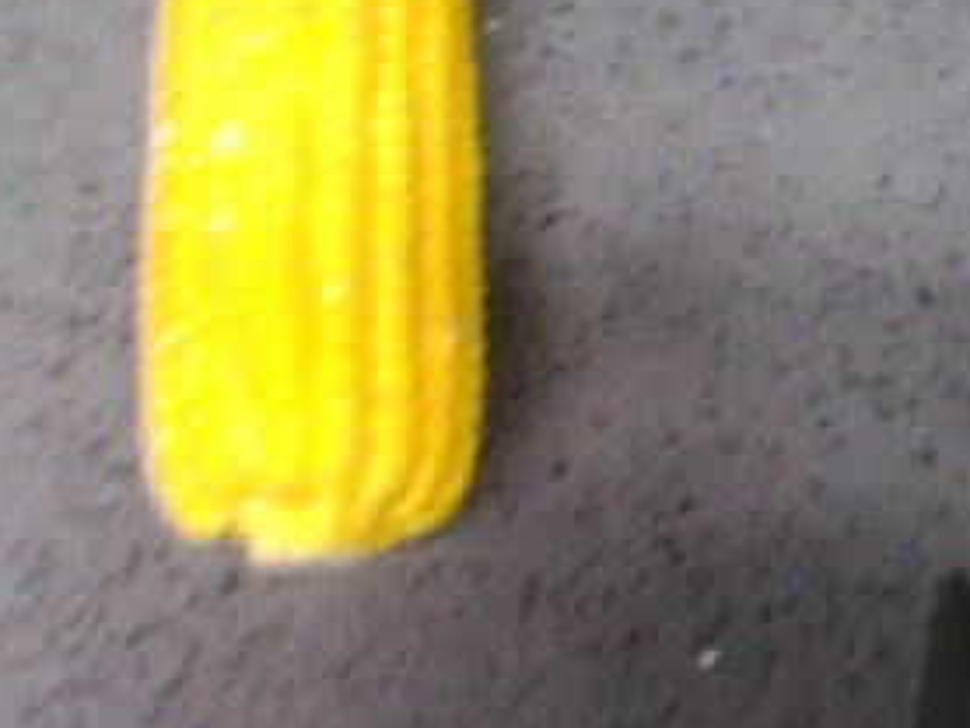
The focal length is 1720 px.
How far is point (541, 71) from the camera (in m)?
0.304
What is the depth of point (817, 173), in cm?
29.9
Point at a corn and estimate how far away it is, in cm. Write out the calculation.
Pixel: (309, 204)
Edges: (159, 33), (470, 33)
Size in the image = 470 − 159 = 311 px
True size ≈ 4.8 cm
Distance from the camera = focal length × true size ÷ size in the image = 1720 × 4.8 ÷ 311 = 26.5 cm
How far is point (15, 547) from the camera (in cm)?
27.9
